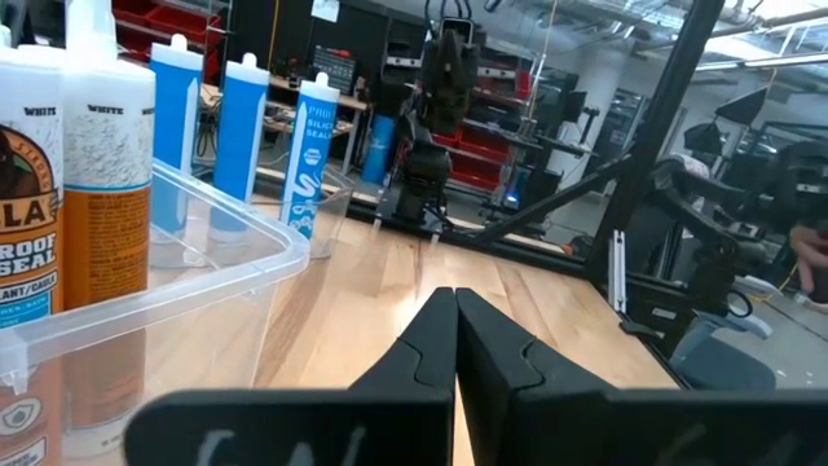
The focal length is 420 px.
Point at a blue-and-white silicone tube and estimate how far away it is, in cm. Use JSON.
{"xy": [315, 123], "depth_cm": 50.8}
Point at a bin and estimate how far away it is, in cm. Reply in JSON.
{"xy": [188, 310], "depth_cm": 16.8}
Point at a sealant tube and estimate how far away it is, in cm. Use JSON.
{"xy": [30, 70], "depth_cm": 14.3}
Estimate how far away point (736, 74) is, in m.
4.302
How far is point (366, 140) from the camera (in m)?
4.523
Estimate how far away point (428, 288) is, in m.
0.564
